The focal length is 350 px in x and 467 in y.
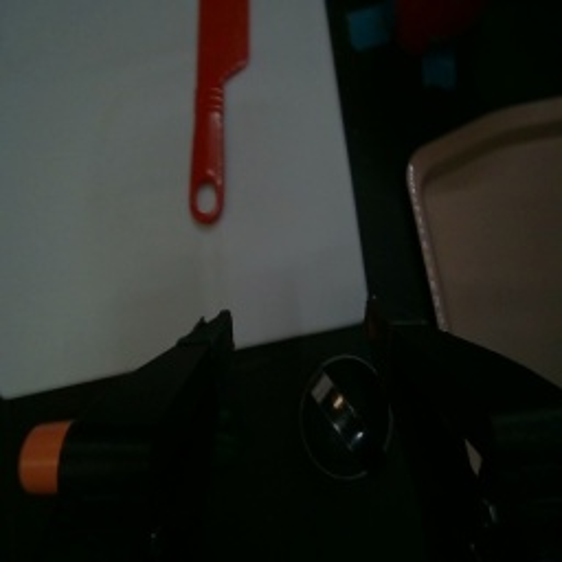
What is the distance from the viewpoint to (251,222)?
0.25 meters

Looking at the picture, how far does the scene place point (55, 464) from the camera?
7.1 cm

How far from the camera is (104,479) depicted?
70 mm

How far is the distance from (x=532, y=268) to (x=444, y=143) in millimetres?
90

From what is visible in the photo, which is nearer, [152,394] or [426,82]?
[152,394]

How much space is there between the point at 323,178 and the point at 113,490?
0.21 m

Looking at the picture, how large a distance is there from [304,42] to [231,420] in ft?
0.71

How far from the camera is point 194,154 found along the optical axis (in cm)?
25.2

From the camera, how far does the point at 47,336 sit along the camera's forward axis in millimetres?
240

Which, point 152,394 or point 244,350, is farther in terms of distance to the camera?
point 244,350

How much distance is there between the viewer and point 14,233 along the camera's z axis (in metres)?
0.25

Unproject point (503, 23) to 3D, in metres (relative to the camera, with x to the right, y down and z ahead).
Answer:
(0.172, -0.149, 0.265)

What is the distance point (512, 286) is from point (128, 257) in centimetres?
27.2

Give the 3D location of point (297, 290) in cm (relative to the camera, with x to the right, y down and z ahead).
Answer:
(1.0, 0.6, 24.1)

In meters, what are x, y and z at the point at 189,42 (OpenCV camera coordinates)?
(-0.072, -0.138, 0.266)

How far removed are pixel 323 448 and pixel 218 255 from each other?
122mm

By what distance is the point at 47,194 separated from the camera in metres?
0.25

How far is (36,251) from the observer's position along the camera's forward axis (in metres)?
0.25

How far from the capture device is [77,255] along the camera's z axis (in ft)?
0.81

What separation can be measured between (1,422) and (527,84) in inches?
16.60
